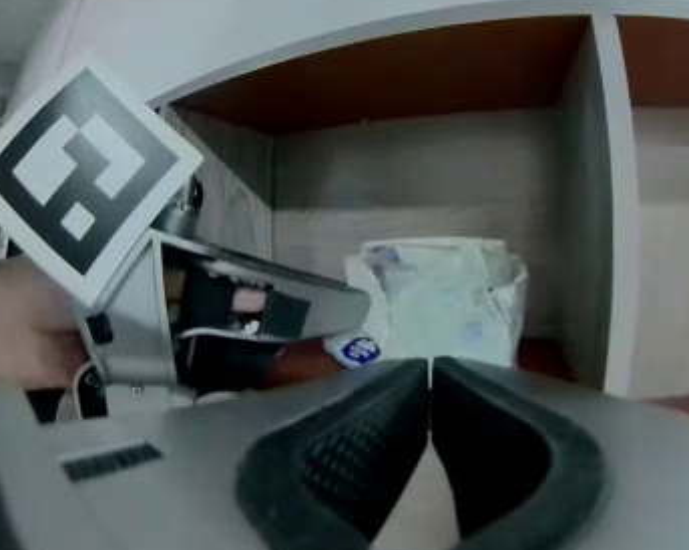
upright divider pixel	x=599, y=197
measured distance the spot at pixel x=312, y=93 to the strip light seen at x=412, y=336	Strip light not found.
